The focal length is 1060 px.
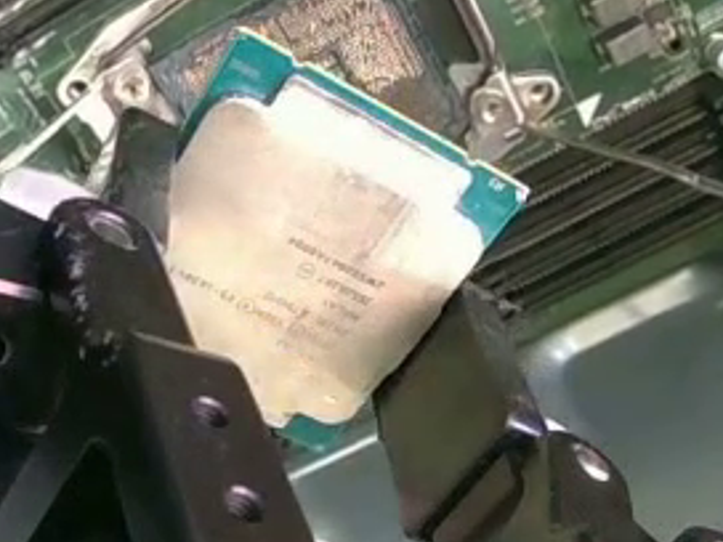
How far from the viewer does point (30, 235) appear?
0.11 meters

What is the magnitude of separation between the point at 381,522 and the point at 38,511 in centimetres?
18.2

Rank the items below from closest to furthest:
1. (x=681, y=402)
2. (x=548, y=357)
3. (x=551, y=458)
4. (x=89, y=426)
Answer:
(x=89, y=426) → (x=551, y=458) → (x=681, y=402) → (x=548, y=357)

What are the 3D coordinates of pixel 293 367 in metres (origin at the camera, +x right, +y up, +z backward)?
(-0.010, -0.014, -0.151)

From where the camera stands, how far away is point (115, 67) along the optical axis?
0.783 feet

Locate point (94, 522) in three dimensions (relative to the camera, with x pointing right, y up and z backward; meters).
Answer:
(-0.023, -0.021, -0.086)

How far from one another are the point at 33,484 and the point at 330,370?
0.211 feet

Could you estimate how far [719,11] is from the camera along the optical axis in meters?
0.26

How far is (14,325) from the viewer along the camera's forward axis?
103 millimetres

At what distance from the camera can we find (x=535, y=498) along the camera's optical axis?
0.382 ft

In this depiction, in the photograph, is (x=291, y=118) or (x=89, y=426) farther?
(x=291, y=118)

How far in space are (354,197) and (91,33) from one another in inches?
4.94

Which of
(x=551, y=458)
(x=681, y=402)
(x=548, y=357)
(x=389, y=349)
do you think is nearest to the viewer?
(x=551, y=458)

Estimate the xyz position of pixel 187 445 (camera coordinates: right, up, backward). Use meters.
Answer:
(-0.013, -0.013, -0.079)

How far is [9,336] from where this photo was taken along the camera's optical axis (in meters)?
0.10

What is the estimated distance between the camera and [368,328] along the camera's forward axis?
0.15m

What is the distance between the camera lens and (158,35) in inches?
9.46

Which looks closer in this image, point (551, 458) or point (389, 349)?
point (551, 458)

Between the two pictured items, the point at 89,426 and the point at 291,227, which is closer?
the point at 89,426

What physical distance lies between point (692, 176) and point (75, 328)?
0.21 m

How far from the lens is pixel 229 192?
0.14m

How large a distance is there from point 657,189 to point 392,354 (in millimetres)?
147

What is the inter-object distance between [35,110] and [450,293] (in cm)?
13.8
